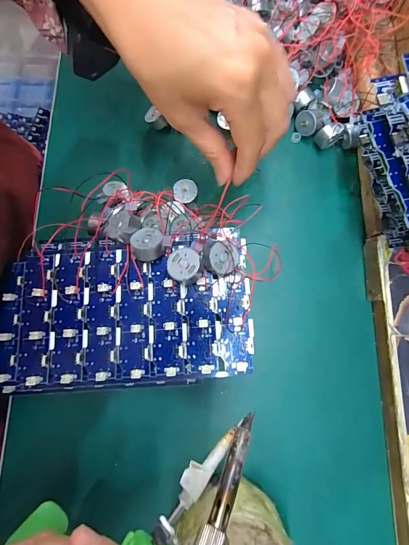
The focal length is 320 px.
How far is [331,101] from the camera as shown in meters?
0.274

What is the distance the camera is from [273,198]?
29.3 centimetres

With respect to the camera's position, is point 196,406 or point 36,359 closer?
point 36,359

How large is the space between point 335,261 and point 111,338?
19.9cm

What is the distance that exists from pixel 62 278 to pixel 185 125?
14.7cm

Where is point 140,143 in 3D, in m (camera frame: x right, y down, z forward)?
(-0.063, -0.132, 0.305)

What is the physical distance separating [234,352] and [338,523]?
15.4cm

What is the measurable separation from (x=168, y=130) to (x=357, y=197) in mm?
194

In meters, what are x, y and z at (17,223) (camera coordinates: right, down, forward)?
(-0.157, -0.045, 0.272)

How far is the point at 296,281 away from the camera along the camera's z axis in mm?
289

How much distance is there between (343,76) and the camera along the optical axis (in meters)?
0.271

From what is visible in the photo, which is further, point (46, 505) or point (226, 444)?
point (46, 505)

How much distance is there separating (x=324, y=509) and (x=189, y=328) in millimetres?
172

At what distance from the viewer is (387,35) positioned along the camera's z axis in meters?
0.272

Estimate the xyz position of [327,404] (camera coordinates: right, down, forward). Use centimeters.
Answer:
(10.3, 10.5, 28.3)

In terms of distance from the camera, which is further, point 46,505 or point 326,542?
point 326,542

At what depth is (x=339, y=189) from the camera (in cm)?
29.4

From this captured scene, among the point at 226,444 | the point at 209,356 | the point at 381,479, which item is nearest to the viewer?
the point at 226,444

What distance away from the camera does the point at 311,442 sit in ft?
0.915

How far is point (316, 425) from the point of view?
0.281 meters

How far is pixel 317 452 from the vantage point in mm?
278

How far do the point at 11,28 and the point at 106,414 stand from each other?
1.593 meters

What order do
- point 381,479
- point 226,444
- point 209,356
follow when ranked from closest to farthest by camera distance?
point 226,444 → point 209,356 → point 381,479
